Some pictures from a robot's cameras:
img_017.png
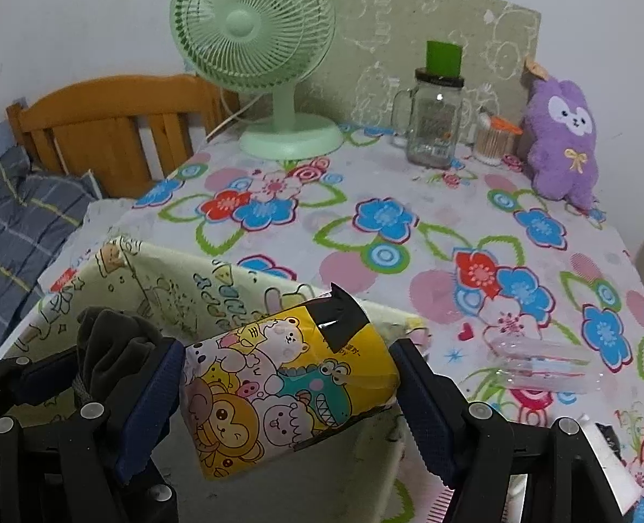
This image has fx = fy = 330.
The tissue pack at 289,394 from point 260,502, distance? The real-world distance between the tissue pack at 289,394 and point 260,502 is approximately 11.8 centimeters.
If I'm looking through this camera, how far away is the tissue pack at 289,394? The picture puts the tissue pack at 289,394 at a depth of 10.0 centimeters.
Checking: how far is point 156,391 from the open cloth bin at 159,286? Going straight from point 156,391 to the open cloth bin at 159,286 covers 13.2 centimeters.
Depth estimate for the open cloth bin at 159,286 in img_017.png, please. Seen from the camera, the open cloth bin at 159,286 in img_017.png lies at a depth of 19.9 centimeters.
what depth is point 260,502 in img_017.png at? The camera sees point 260,502 in img_017.png at a depth of 15.7 centimeters.
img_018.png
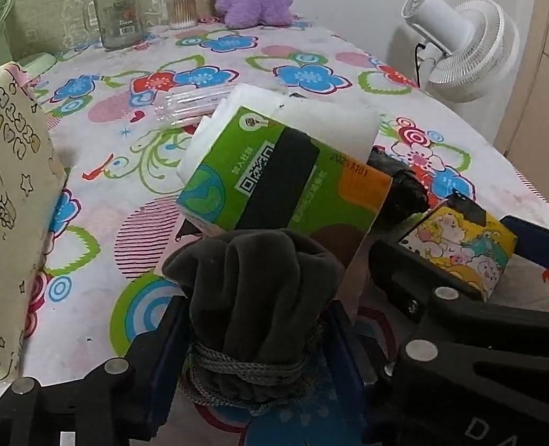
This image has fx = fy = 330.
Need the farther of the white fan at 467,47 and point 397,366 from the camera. Between the white fan at 467,47 and point 397,366, the more distant from the lens is the white fan at 467,47.
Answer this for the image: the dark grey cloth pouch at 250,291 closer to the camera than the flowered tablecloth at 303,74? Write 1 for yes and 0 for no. 1
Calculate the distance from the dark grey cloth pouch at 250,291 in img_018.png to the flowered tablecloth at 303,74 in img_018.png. The direct distance between the dark grey cloth pouch at 250,291 in img_018.png and the flowered tablecloth at 303,74 in img_018.png works out to 29.5 centimeters.
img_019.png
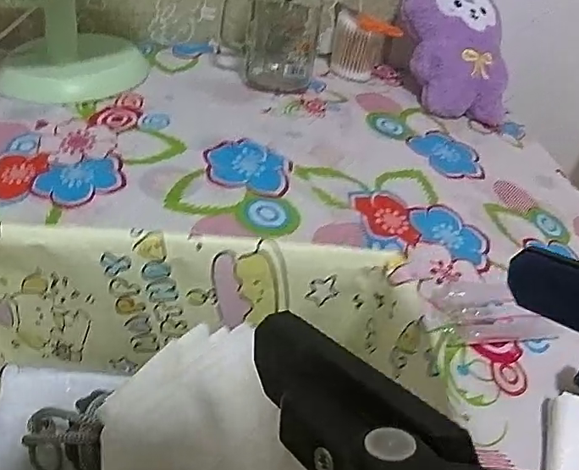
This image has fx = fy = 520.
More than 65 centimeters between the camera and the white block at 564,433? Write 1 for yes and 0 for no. 0
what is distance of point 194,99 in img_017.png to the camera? Point 194,99 in img_017.png is at a depth of 59.1 centimeters.
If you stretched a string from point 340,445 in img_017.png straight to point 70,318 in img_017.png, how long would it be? Straight-line distance, point 340,445 in img_017.png to point 70,318 in img_017.png: 18.5 centimeters.
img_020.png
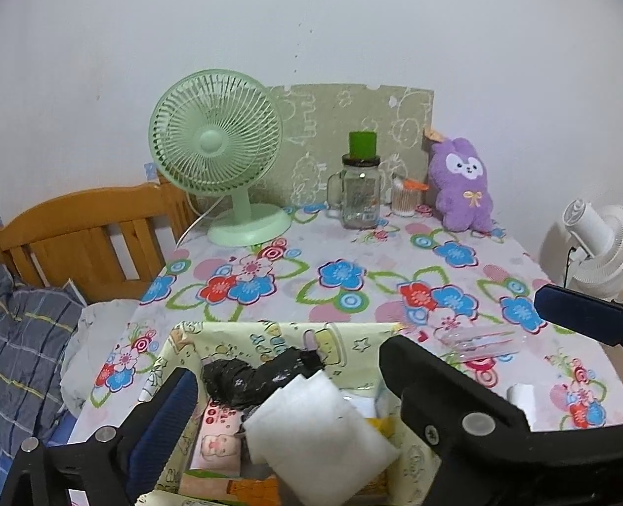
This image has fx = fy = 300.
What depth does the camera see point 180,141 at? The z-distance from the camera to point 180,141 is 41.8 centimeters.
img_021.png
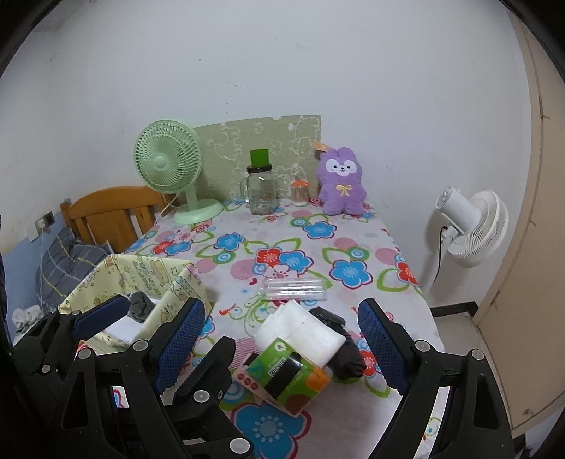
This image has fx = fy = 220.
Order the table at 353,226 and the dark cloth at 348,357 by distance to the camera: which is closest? Of the table at 353,226 and the dark cloth at 348,357, the shallower in depth is the dark cloth.
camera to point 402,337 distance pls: From the viewpoint of this photo, point 402,337 is 7.5 centimeters away.
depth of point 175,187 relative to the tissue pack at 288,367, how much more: Relative to the camera, point 175,187 is deeper than the tissue pack at 288,367 by 35.9 centimeters.
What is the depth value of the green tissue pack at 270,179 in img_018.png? From the lens, the green tissue pack at 270,179 in img_018.png is about 12.4 centimeters away.
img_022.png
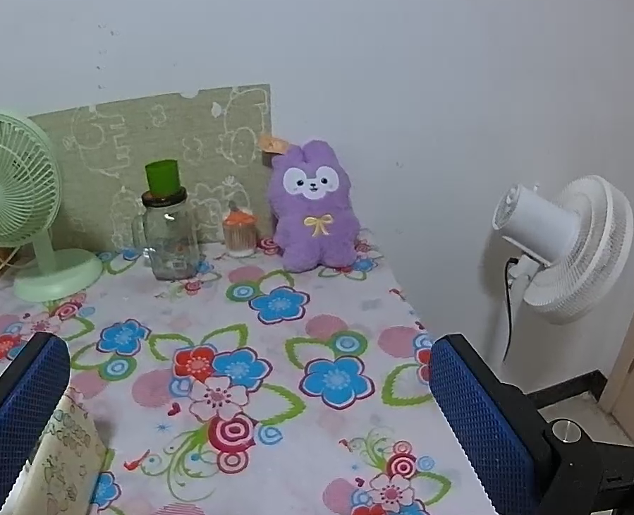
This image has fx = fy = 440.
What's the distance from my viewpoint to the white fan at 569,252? The white fan at 569,252 has a depth from the camera of 70.1 centimeters.
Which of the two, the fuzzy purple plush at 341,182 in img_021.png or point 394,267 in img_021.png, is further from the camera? Of the fuzzy purple plush at 341,182 in img_021.png and point 394,267 in img_021.png, the more remote from the camera is the fuzzy purple plush at 341,182 in img_021.png.
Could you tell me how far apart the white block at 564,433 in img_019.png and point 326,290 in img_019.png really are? The actual distance between the white block at 564,433 in img_019.png and point 326,290 in img_019.png is close to 18.6 centimeters.
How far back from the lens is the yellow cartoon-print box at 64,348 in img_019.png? The yellow cartoon-print box at 64,348 in img_019.png appears at a camera distance of 22.1 centimeters.
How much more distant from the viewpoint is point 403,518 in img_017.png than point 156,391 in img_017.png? Subtracting the depth of point 156,391 in img_017.png from that of point 403,518 in img_017.png gives 7.2 centimeters.
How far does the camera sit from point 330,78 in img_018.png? Point 330,78 in img_018.png appears at a camera distance of 31.6 centimeters.
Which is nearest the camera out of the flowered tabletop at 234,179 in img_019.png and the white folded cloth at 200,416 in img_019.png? The nearer to the camera, of the flowered tabletop at 234,179 in img_019.png and the white folded cloth at 200,416 in img_019.png, is the white folded cloth.
